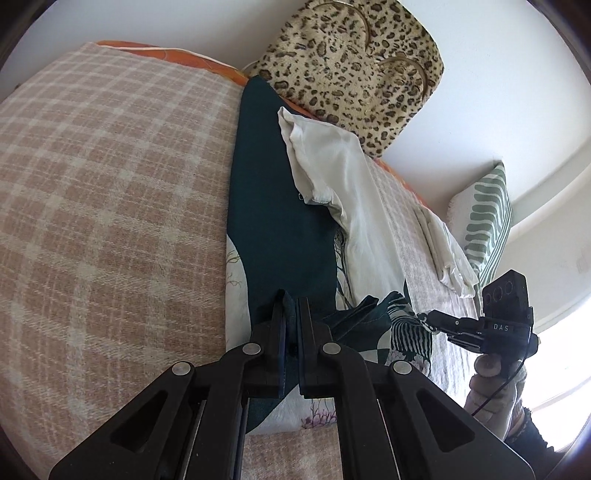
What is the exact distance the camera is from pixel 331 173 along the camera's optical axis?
0.281 metres

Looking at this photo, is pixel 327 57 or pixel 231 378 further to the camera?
pixel 327 57

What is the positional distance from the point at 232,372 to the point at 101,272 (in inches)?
3.87

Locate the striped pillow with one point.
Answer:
[488,222]

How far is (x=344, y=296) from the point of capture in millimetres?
198

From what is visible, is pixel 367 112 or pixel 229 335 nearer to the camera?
pixel 229 335

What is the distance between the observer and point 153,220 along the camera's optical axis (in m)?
0.129

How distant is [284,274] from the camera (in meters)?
0.166

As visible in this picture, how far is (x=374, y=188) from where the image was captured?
35.7cm

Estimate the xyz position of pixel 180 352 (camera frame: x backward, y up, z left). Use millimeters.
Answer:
(-104, -59, 61)

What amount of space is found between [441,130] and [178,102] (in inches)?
28.21

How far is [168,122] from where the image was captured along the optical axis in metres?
0.174

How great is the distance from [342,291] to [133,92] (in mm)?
310

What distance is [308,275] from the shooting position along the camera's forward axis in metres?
0.179

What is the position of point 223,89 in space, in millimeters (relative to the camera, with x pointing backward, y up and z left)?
(-258, 222, 97)

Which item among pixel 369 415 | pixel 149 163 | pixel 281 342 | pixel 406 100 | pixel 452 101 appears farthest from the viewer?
pixel 452 101

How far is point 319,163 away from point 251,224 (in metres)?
0.161

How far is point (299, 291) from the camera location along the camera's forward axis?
6.56 inches
